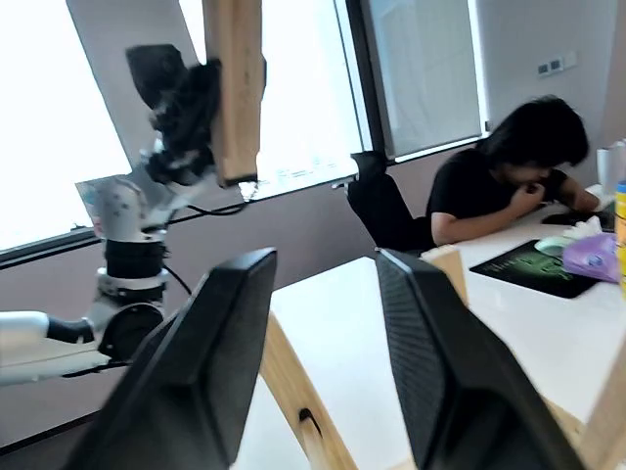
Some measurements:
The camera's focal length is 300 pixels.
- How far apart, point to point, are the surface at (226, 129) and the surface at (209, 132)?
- Looks like 2.2 cm.
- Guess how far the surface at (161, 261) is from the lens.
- Maybe 34.8 cm.
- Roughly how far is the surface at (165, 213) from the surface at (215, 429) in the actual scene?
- They're about 29.8 cm apart.
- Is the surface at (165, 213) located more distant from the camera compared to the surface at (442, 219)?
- Nope
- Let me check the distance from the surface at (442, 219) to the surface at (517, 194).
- Around 24.0 cm, point to point.
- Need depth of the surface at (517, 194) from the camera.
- Estimated at 96.1 cm.
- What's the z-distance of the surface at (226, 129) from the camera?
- Roughly 21.2 cm.
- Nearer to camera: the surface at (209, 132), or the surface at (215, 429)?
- The surface at (215, 429), I think.
